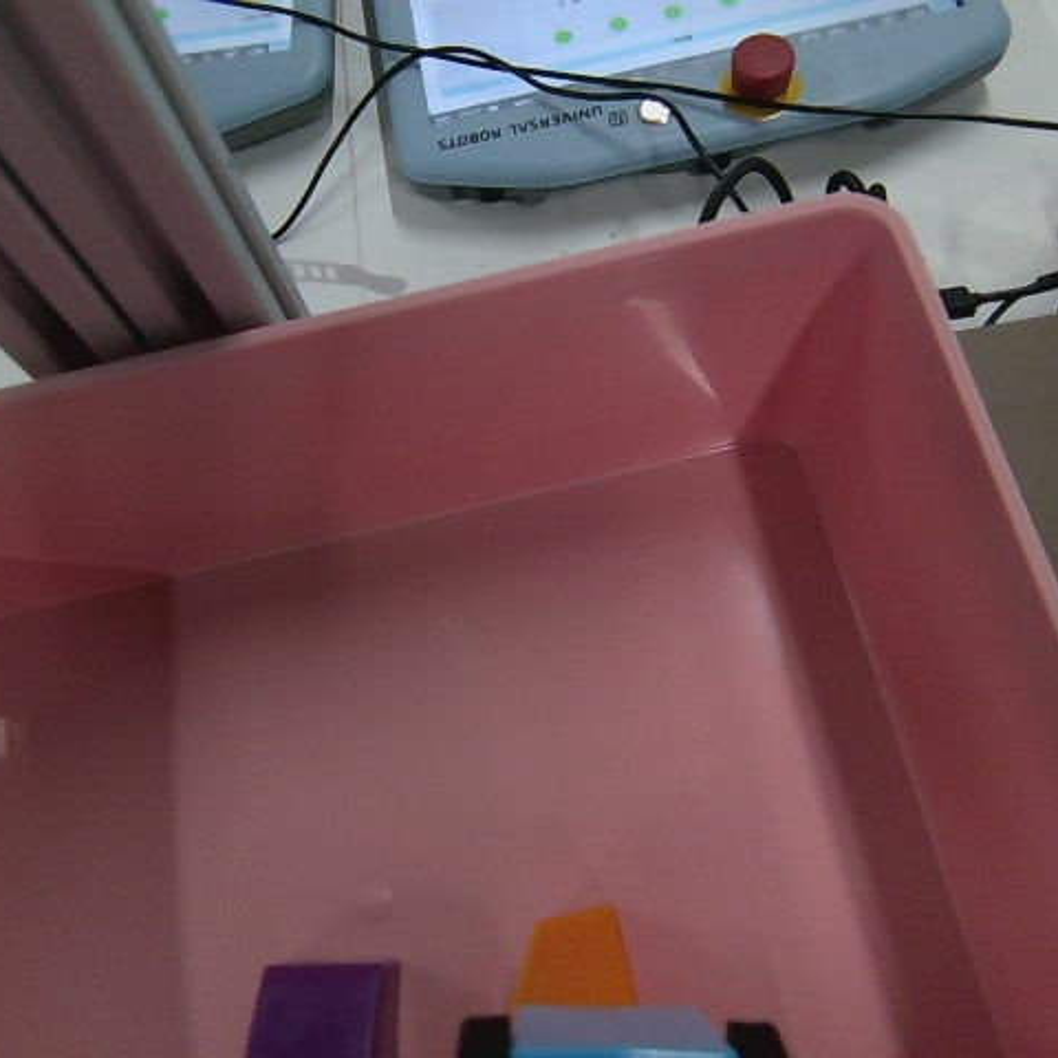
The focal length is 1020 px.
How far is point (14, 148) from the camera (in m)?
0.18
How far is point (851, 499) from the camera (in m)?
0.28
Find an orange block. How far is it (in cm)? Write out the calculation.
Position in the image: (574, 968)
Edges: (527, 956), (627, 956)
Apparent size = 627 - 527 = 100 px
Real size: about 2.3 cm
Distance = focal length * real size / apparent size = 1020 * 2.3 / 100 = 23.5 cm
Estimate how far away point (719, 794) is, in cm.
28.1
